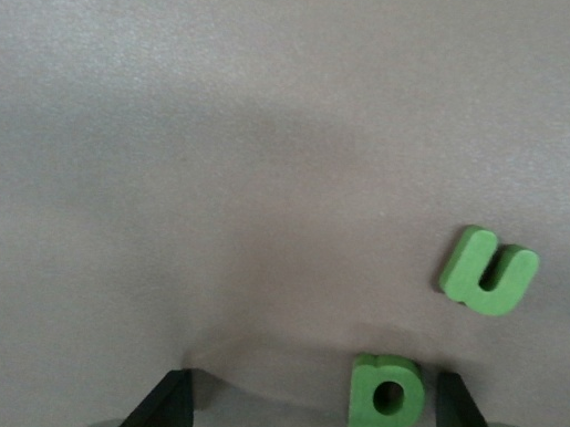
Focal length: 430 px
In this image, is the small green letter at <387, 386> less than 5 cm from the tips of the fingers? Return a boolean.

True

